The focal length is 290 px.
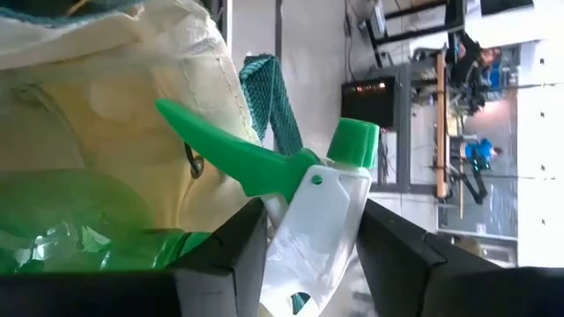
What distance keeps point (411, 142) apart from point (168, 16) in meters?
2.85

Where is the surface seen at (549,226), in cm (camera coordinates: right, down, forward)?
(283.7, 74.4, 306.2)

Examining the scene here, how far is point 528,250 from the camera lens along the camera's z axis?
3.16 meters

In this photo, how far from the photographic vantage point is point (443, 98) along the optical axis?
8.179 feet

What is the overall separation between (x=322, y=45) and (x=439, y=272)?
8.323 feet

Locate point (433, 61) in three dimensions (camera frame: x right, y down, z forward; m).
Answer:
(1.350, -0.901, 2.628)

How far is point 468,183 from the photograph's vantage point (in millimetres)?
2741

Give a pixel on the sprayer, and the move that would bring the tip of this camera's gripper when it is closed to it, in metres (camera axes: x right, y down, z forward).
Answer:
(317, 207), offset (-0.001, -0.003, -0.016)

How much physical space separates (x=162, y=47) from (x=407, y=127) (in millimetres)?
2699

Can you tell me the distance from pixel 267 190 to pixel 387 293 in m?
0.05

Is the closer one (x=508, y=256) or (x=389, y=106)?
(x=389, y=106)

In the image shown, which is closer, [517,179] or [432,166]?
[432,166]

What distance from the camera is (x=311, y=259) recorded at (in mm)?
94

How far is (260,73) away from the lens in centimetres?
11.3

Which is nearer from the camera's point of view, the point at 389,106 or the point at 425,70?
the point at 389,106

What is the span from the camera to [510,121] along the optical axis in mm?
3149

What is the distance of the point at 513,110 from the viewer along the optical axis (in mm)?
3161

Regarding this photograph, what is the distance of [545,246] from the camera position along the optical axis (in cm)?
307.5
